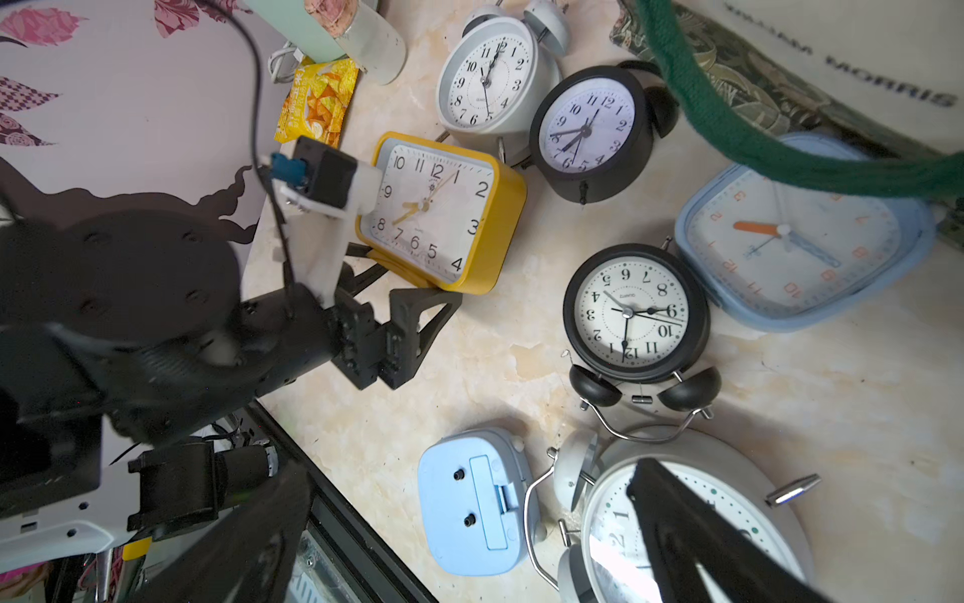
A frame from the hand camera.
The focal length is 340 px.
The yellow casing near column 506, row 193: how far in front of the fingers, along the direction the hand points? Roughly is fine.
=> The approach depth from the fingertips to the yellow casing near column 506, row 193 is about 0.20 metres.
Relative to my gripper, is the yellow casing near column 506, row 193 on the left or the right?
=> To bring the tool in line with the yellow casing near column 506, row 193, nudge it right.
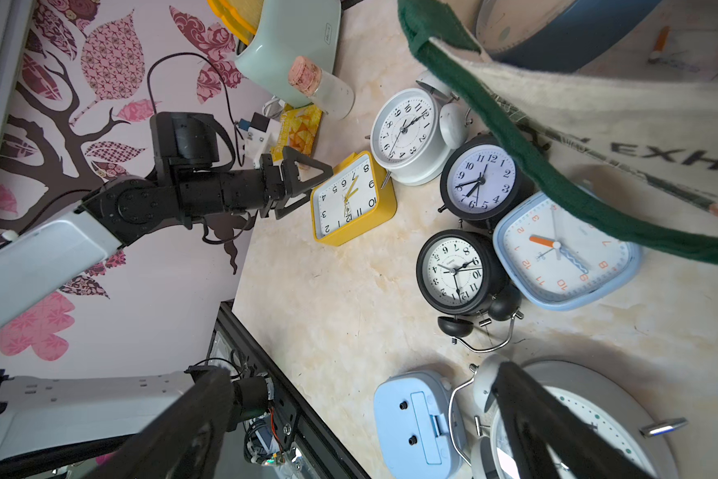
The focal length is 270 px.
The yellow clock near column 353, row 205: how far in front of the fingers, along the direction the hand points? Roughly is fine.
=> The approach depth from the fingertips to the yellow clock near column 353, row 205 is about 0.34 metres.
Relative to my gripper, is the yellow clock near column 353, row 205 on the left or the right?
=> To bring the tool in line with the yellow clock near column 353, row 205, nudge it left.
